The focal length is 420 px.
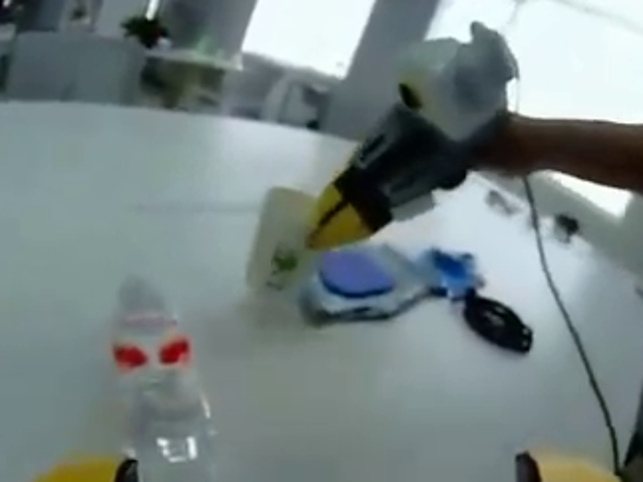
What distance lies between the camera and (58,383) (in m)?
0.22

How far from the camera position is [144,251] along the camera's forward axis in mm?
402

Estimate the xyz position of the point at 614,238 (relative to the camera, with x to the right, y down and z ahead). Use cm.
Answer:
(166.8, -5.9, 200.1)

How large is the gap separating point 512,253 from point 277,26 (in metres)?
3.84

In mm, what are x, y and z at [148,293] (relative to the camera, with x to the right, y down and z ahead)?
(-123, 36, 281)

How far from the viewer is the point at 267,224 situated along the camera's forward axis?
1.110 ft

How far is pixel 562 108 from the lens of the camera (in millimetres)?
2184

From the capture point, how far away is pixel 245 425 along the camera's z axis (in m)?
0.26

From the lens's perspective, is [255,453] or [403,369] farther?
[403,369]

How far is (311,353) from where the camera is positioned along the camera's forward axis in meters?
0.35

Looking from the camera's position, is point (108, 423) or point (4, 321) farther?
point (4, 321)

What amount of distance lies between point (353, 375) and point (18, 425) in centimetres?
26.0

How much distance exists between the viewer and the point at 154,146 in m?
0.71

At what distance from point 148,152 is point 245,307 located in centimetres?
43.7

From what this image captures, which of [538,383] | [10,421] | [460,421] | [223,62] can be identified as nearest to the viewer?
[10,421]

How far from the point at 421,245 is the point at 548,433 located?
40.6 centimetres

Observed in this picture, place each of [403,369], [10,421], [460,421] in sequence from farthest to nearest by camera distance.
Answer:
[403,369] > [460,421] > [10,421]

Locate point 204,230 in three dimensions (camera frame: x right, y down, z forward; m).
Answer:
(-0.138, -0.014, 0.486)

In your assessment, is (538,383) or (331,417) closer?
(331,417)

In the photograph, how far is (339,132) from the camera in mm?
3397

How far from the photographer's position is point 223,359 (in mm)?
307

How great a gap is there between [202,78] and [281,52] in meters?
1.01

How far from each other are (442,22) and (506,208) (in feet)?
6.35
